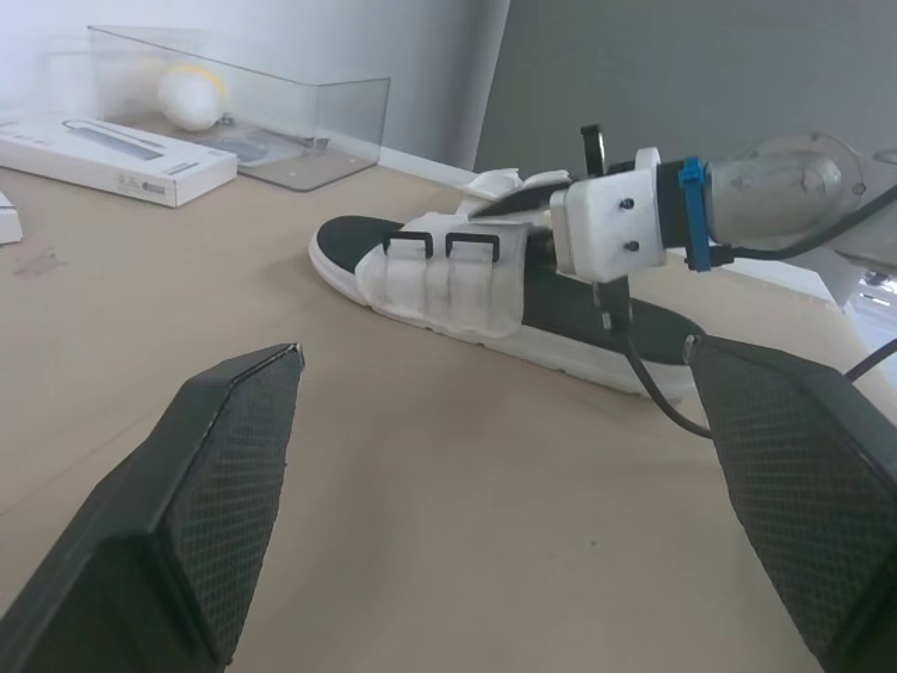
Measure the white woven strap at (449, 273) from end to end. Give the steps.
Actual span ≈ 10.0 cm
Edges: (356, 267), (521, 279)
Span in pixels = √((521 − 356)² + (279 − 267)²) = 165 px
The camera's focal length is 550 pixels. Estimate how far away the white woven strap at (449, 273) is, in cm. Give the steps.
Depth = focal length × actual span / span in pixels = 550 × 10.0 / 165 = 33.3 cm
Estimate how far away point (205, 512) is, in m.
0.062
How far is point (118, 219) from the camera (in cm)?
41.7
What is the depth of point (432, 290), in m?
0.323
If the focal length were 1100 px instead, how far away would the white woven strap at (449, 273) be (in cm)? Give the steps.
Depth = focal length × actual span / span in pixels = 1100 × 10.0 / 165 = 66.7 cm
